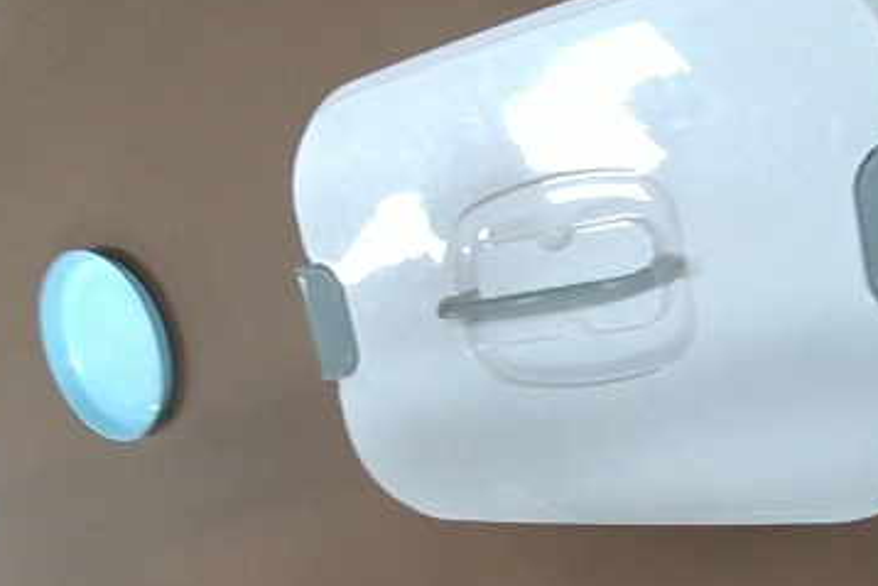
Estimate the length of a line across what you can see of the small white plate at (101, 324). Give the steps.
Real size ≈ 18.7 cm
Edge pixels: (83, 250), (130, 440)
Apparent size = √((130 − 83)² + (440 − 250)²) = 196 px
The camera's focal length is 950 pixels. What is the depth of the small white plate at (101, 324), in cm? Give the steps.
Depth = focal length × real size ÷ apparent size = 950 × 18.7 ÷ 196 = 90.6 cm
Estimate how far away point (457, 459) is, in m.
0.51
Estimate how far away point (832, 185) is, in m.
0.37
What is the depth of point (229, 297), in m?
0.81
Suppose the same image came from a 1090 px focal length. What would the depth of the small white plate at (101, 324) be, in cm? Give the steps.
Depth = focal length × real size ÷ apparent size = 1090 × 18.7 ÷ 196 = 104.0 cm
